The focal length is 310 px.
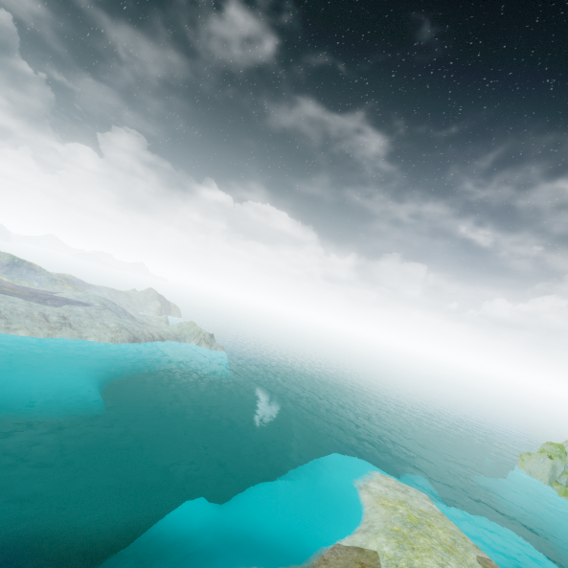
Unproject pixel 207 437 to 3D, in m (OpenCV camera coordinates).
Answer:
(-11.15, 22.48, 45.04)

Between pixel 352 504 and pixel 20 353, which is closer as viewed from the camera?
pixel 352 504

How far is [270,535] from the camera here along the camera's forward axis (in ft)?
56.5

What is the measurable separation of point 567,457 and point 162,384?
57615 mm

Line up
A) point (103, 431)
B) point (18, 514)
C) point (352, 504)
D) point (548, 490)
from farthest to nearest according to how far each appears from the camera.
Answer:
point (548, 490), point (103, 431), point (18, 514), point (352, 504)

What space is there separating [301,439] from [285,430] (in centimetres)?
306

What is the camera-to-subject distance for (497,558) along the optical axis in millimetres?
20592

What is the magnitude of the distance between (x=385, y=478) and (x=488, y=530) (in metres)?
8.19

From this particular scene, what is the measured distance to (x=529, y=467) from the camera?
3913cm

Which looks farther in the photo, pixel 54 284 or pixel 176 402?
pixel 54 284

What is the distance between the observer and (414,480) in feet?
109

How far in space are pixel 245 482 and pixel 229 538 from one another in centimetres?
2252

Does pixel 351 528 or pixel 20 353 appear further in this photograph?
pixel 20 353

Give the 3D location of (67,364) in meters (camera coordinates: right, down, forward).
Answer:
(-24.56, 9.23, 35.30)

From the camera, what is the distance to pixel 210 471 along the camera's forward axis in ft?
121

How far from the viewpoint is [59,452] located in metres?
28.9

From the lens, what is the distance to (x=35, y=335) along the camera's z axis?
3770 cm

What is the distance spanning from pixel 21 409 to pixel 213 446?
23.2 m

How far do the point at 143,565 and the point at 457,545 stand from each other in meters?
17.6

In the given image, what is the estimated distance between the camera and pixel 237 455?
139 feet

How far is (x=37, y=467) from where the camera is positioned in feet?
90.3

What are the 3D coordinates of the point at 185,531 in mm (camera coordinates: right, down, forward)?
(-5376, 13537, 16901)

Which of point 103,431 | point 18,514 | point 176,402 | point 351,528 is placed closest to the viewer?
point 351,528
